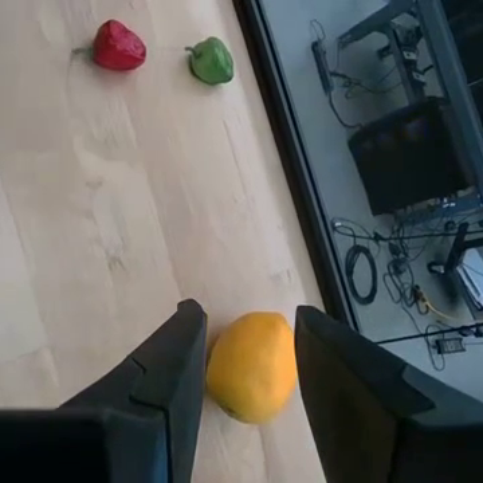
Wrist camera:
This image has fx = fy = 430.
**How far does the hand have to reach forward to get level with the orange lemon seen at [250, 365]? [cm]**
12.6

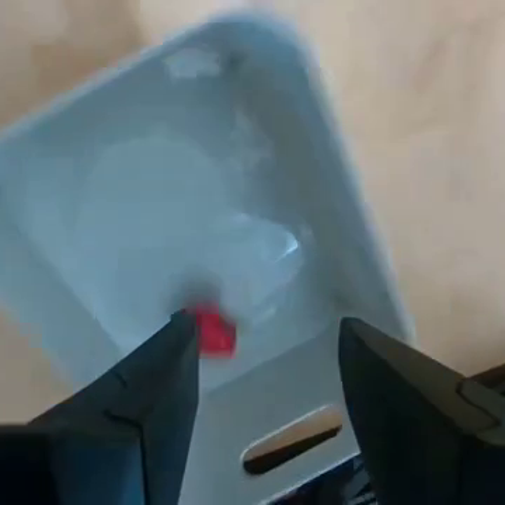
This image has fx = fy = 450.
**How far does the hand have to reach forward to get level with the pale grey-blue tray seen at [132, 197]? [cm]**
12.3

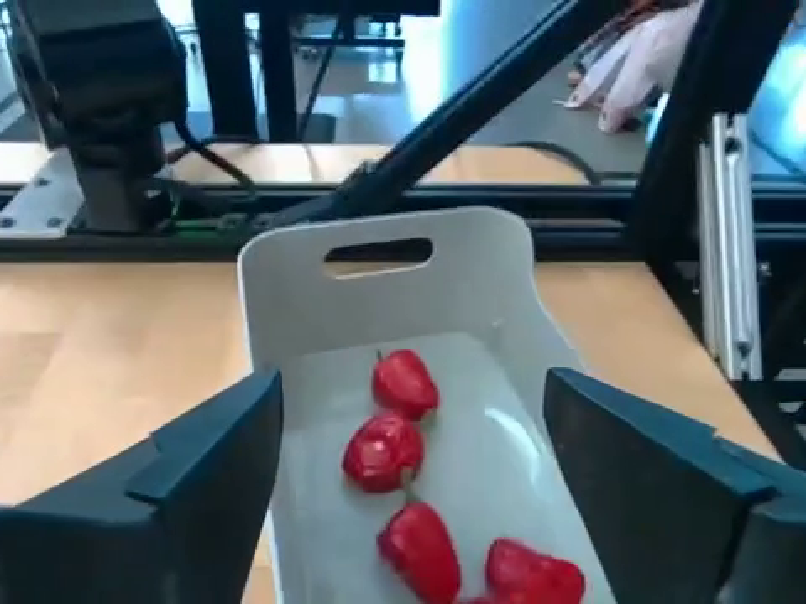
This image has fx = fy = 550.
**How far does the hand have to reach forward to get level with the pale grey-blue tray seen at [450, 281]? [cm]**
18.2

